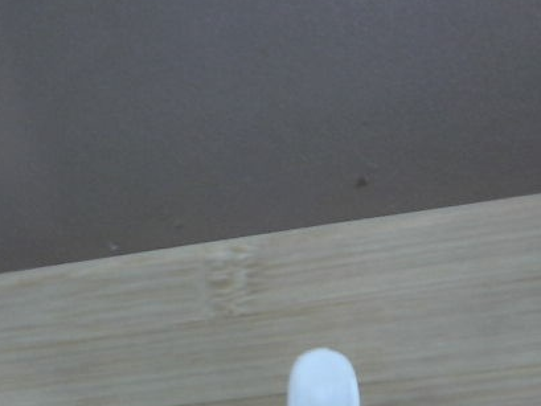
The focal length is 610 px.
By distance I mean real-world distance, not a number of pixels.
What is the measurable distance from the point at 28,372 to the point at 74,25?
10.0 centimetres

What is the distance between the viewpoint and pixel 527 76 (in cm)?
17.0

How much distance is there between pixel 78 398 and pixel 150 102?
0.282 ft

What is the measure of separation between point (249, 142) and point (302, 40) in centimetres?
3.2

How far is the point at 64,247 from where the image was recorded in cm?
18.3

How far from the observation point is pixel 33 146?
183 mm

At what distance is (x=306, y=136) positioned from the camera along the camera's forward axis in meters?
0.176

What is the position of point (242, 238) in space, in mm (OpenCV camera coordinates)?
(-7, 10, 164)

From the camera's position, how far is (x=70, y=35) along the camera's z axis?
0.594ft

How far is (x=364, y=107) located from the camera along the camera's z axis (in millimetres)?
174

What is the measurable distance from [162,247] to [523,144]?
107mm

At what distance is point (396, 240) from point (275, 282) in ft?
0.109

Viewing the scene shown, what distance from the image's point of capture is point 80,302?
16.6 cm

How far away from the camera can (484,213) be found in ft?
0.513

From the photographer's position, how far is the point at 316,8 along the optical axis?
17.4 cm

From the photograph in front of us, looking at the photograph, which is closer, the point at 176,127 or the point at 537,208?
the point at 537,208

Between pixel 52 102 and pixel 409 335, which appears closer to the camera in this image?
pixel 409 335

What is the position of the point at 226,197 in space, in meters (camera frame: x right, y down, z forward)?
(-0.013, -0.002, 0.178)

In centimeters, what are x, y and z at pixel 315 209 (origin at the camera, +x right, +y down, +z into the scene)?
(1.3, 0.2, 17.6)

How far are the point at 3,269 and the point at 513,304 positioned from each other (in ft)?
0.481
